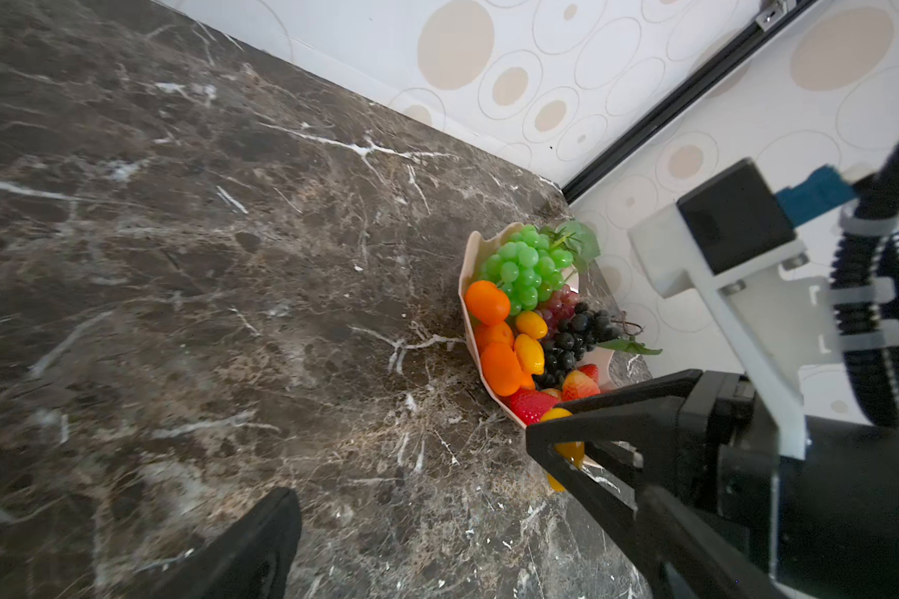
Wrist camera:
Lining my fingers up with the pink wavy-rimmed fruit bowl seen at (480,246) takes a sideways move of 1.7 centimetres to the right.
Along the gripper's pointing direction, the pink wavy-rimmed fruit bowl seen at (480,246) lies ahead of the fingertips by 28.4 centimetres.
